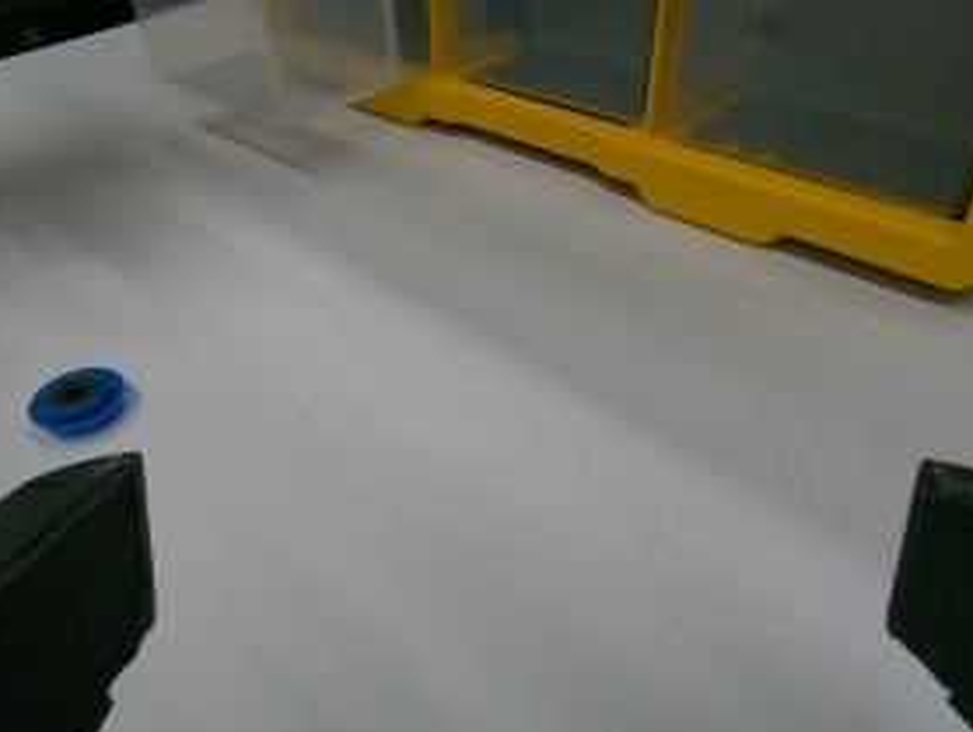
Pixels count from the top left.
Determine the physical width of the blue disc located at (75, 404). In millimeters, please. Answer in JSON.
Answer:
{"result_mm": 27}
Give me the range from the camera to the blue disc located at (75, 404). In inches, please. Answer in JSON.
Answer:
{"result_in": 9}
